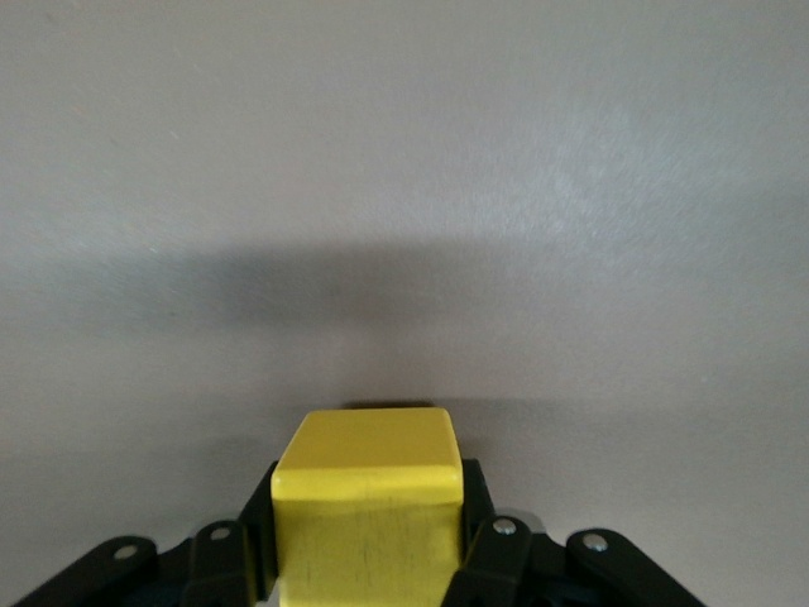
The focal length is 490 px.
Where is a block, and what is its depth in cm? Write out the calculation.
Position in the image: (367, 479)
Edge pixels: (273, 507), (460, 507)
Apparent span = 460 - 273 = 187 px
Actual span ~ 4.9 cm
Distance = focal length * actual span / apparent span = 490 * 4.9 / 187 = 12.8 cm
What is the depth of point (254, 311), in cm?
17.7
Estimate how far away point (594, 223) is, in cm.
16.6
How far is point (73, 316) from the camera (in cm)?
18.1
